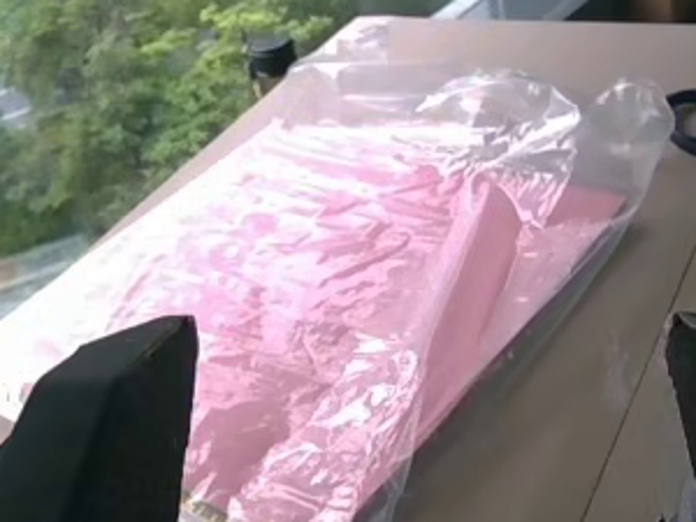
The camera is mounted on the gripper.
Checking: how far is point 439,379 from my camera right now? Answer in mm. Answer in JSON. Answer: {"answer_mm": 414}
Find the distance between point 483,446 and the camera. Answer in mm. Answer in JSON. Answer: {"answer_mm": 403}
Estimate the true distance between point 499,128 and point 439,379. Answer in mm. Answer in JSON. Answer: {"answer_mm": 192}
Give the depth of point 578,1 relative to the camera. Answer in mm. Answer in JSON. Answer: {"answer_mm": 1131}
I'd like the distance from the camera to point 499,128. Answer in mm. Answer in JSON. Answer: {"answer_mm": 548}
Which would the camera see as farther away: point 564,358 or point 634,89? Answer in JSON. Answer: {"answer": "point 634,89"}
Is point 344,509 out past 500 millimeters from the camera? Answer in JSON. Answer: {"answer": false}
